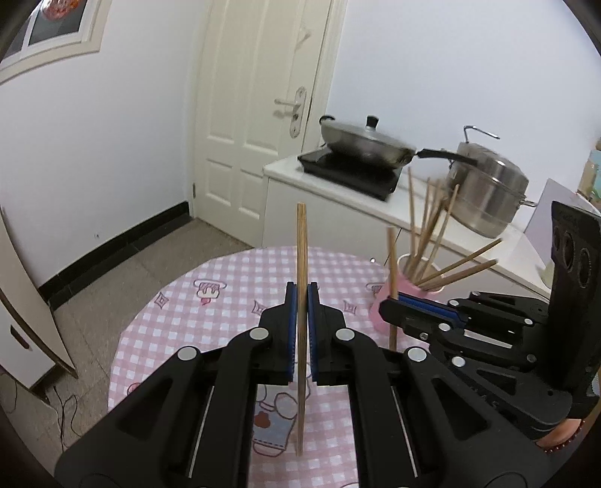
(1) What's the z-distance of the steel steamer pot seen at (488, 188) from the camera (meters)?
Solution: approx. 0.482 meters
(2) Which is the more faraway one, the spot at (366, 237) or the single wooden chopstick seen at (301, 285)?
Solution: the spot at (366, 237)
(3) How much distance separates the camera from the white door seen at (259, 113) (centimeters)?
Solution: approx. 109.6 centimeters
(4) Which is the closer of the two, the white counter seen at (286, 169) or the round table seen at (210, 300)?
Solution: the round table
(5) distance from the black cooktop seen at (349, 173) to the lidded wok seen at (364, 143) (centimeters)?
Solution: approx. 9.4 centimeters
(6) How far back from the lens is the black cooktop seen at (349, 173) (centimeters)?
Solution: approx. 61.0 centimeters
